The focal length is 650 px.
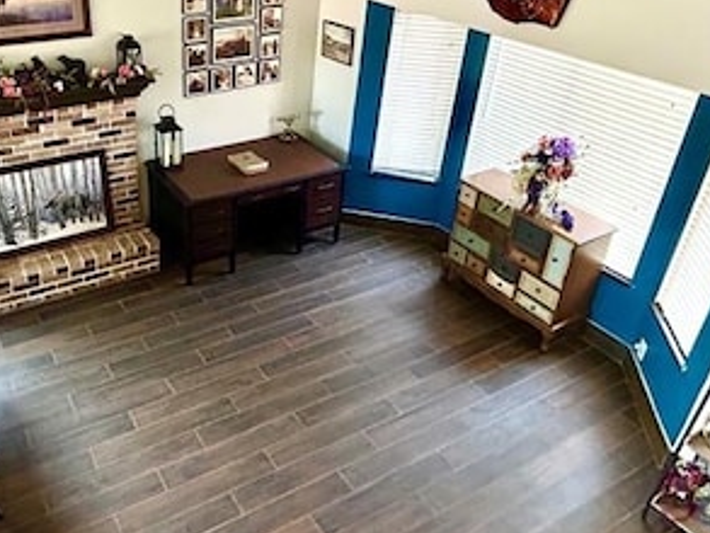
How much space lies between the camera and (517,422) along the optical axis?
4.07m

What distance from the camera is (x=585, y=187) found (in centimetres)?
454

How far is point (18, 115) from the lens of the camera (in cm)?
370

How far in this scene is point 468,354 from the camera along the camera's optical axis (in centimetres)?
447

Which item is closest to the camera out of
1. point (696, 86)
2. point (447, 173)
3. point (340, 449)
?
point (696, 86)

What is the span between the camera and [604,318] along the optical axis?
466 centimetres

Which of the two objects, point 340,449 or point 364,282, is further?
point 364,282

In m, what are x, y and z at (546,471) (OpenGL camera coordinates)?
(0.92, -1.02, -3.83)

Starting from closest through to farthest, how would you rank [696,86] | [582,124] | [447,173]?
[696,86], [582,124], [447,173]

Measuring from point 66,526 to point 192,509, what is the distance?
1.97 ft

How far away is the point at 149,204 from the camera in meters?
4.72

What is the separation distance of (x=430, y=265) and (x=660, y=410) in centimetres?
172

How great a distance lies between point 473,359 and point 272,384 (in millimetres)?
1300

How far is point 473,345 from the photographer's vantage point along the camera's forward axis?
4.55 metres

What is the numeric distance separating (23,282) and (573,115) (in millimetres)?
3786

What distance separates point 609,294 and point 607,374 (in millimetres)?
493

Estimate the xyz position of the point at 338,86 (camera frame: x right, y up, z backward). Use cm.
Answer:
(-16, 145, -508)

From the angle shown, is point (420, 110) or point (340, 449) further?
point (420, 110)

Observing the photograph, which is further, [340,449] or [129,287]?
[129,287]

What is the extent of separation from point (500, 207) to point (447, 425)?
4.81ft

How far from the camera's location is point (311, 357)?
4228 millimetres

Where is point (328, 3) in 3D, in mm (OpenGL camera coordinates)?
(-220, 2040, -4829)

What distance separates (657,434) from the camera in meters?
4.11
